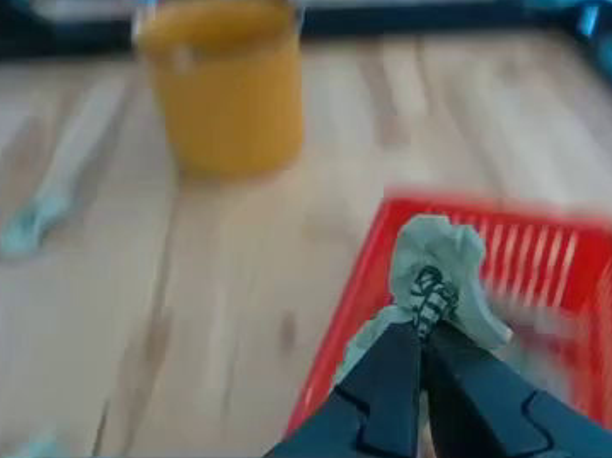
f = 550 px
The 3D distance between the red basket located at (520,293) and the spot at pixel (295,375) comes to 4.7 inches.
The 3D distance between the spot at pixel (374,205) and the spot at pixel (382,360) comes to 11.0 inches.
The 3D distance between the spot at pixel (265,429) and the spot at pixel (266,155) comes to 7.8 inches.
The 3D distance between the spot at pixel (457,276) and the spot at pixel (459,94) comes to 15.6 inches.
